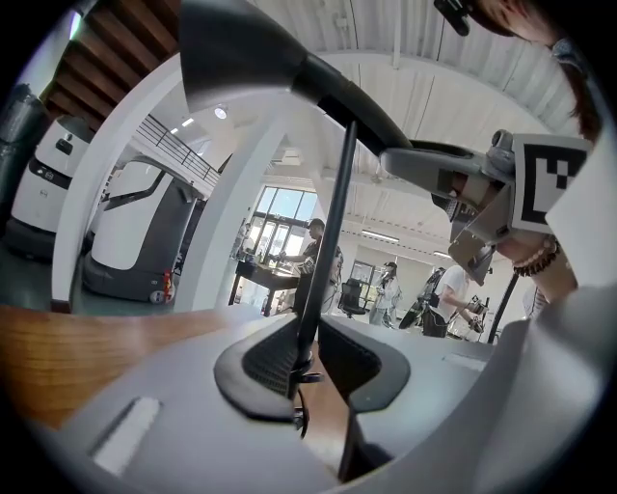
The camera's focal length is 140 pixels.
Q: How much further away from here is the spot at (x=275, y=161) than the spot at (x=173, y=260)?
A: 204.2 in
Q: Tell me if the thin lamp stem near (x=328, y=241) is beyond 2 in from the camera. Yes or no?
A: yes
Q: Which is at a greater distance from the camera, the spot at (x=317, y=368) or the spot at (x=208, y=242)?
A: the spot at (x=208, y=242)
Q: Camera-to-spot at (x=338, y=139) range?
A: 75.2 in
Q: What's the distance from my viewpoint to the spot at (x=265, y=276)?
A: 52.6 in
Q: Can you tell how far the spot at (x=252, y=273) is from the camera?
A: 54.0 in
